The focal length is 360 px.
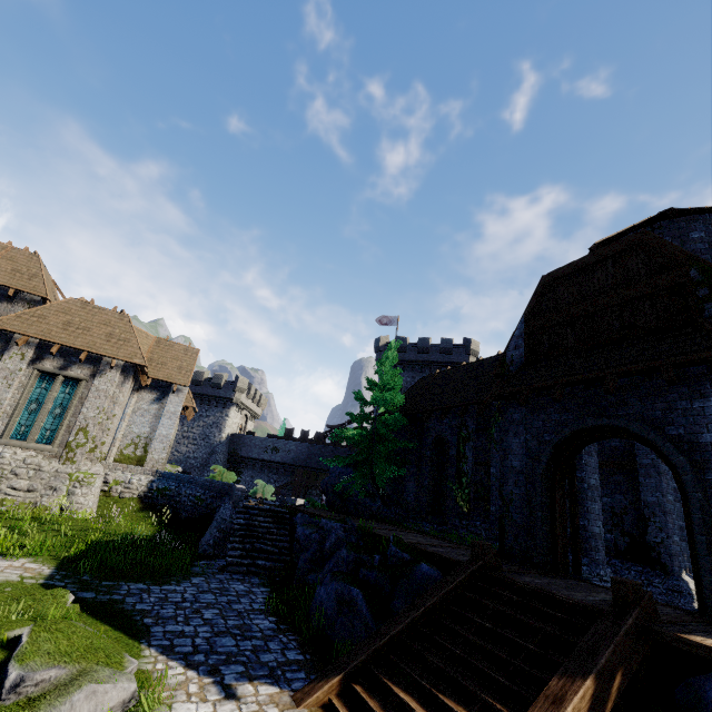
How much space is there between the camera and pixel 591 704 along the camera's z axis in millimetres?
4496

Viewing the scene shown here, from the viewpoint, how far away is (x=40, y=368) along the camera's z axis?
17.9m

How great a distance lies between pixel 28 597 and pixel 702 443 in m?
14.3

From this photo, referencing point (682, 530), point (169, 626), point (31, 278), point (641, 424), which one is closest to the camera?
point (169, 626)

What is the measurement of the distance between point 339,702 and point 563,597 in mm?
4192

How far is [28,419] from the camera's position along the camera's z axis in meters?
17.4

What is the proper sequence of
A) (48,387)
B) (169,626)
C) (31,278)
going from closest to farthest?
(169,626) < (48,387) < (31,278)

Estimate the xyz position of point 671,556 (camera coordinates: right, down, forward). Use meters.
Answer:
(11.88, 7.57, 13.41)

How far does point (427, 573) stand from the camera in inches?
321

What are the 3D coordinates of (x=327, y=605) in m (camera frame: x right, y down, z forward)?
(-0.67, 5.91, 8.43)

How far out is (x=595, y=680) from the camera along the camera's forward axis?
15.2ft

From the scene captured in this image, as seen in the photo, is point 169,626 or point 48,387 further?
point 48,387

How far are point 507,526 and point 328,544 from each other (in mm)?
5450

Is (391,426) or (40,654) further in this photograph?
(391,426)

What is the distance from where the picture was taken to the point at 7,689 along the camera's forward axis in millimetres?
4457

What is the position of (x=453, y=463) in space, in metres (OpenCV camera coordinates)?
(4.74, 5.23, 17.34)

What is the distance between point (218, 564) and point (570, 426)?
12.6m

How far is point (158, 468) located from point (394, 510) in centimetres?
1449

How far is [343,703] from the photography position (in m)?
5.65

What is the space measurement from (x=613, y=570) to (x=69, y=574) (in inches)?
756

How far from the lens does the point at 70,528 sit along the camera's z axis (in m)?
14.2

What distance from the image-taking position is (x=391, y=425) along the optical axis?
1845cm

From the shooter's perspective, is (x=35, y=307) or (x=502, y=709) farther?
(x=35, y=307)
